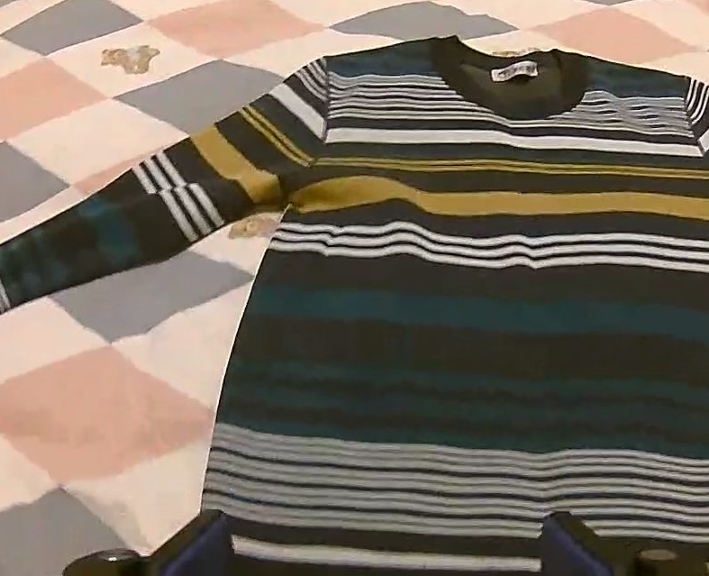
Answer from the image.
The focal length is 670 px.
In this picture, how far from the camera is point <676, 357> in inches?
18.0 inches
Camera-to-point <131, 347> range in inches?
20.6 inches
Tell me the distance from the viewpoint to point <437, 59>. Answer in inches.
27.8 inches
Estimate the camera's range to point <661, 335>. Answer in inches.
18.5 inches
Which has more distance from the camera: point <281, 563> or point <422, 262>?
point <422, 262>
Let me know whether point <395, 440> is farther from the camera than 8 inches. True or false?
true
